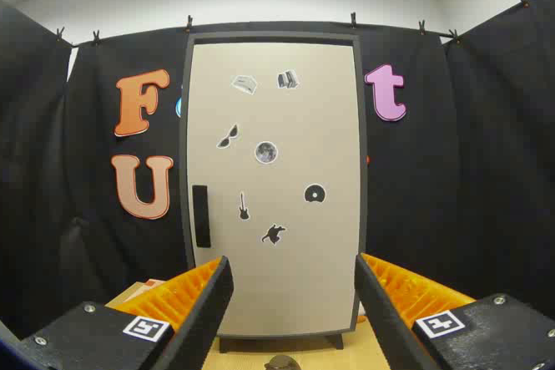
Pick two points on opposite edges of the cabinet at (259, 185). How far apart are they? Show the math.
Physical size ≈ 36.7 cm
Edge pixels: (180, 185), (365, 185)
Size in the image = 365 - 180 = 185 px
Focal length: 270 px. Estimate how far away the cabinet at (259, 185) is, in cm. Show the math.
Distance from the camera = focal length × physical size / size in the image = 270 × 36.7 / 185 = 53.6 cm
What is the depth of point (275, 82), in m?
0.532
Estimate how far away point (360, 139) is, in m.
0.537
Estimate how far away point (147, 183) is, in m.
0.983
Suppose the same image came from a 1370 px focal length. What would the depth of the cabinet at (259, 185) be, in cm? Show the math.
Distance from the camera = focal length × physical size / size in the image = 1370 × 36.7 / 185 = 271.8 cm
